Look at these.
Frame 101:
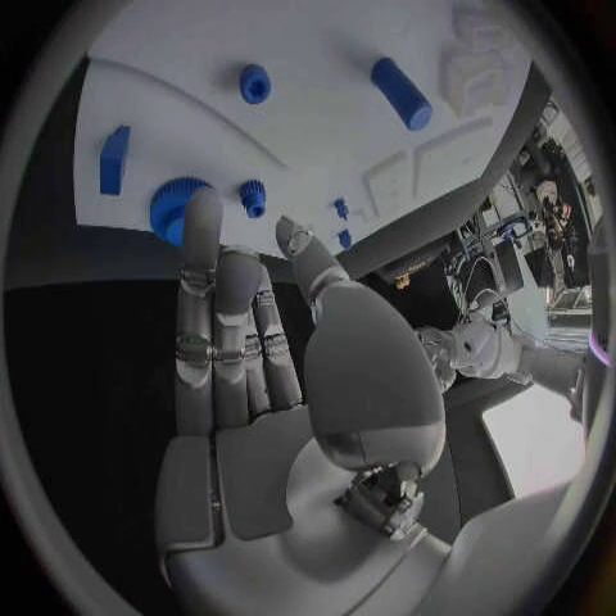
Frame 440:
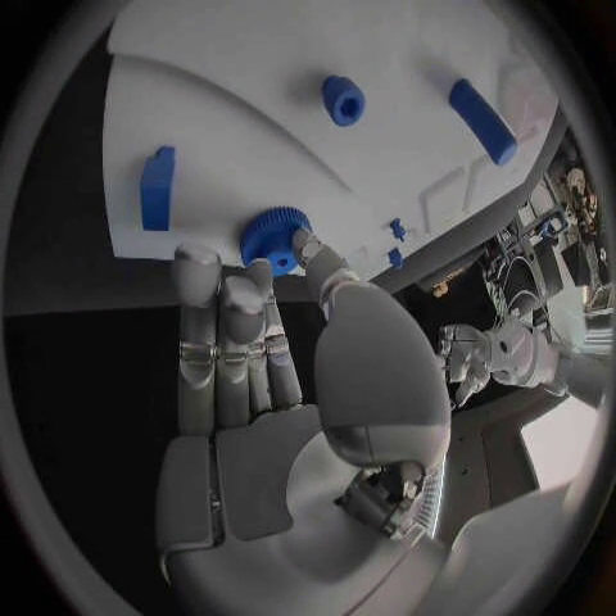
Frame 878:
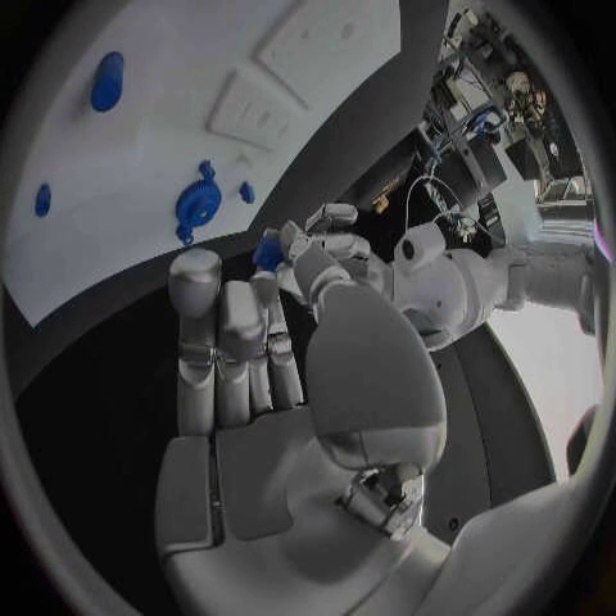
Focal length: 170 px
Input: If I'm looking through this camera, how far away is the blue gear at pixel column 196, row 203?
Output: Around 0.165 meters
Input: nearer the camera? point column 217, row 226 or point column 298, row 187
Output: Point column 217, row 226
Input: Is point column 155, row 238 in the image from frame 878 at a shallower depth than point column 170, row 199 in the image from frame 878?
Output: No
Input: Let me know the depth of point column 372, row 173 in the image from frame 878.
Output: Around 1.035 meters
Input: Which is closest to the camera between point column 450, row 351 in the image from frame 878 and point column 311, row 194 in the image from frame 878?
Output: Point column 311, row 194 in the image from frame 878
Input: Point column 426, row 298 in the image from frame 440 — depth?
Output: Around 2.473 meters
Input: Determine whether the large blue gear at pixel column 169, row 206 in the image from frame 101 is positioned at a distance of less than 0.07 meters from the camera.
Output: No
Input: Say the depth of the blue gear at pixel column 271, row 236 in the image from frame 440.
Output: Around 0.121 meters
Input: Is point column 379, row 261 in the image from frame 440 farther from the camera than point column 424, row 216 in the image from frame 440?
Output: Yes
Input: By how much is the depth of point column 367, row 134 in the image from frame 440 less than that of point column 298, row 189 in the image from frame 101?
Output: 0.081 meters
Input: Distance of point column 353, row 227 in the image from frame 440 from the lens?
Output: Around 0.163 meters
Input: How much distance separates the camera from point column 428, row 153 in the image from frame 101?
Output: Around 0.134 meters
